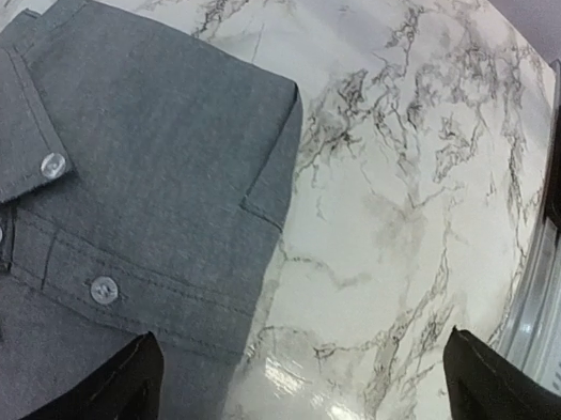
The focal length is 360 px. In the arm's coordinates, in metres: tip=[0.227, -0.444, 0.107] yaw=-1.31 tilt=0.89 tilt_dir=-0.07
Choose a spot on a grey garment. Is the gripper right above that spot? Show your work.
Grey garment: pixel (175, 136)
Going straight down, the gripper lands at: (251, 341)
Error right in the picture ≈ -0.041 m
Error up in the picture ≈ 0.092 m
Picture right, in the arm's axes = (cos(yaw), sin(yaw)) = (cos(-1.31), sin(-1.31)) = (0.258, -0.966)
Picture up, in the arm's axes = (-sin(yaw), cos(yaw)) = (0.966, 0.258)
Move = error right × picture right + error up × picture up = -0.041 × (0.258, -0.966) + 0.092 × (0.966, 0.258) = (0.078, 0.063) m
Goal = tip + move = (0.227, -0.444) + (0.078, 0.063) = (0.305, -0.381) m
Length of the move = √(0.078² + 0.063²) = 0.100 m
Lined up (within 0.02 m)? 0.100 ≥ 0.02, so no
